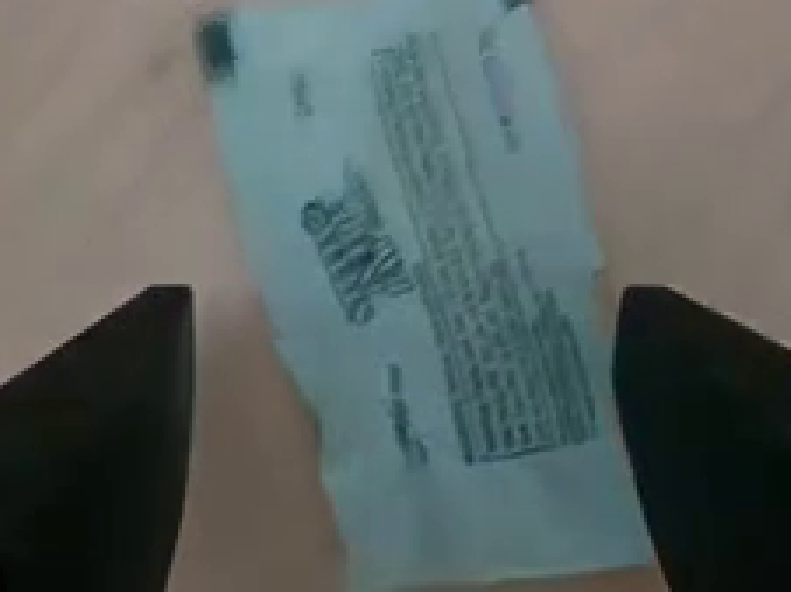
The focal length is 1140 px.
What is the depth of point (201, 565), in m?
0.117
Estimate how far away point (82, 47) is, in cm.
13.0
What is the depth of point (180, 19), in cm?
13.0
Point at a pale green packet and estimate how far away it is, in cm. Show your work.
Location: (386, 99)
Edges: (275, 322), (596, 249)
Size in the image = √((596 − 275)² + (322 − 249)²) = 329 px
Physical size ≈ 3.5 cm
Depth = focal length × physical size / size in the image = 1140 × 3.5 / 329 = 12.1 cm
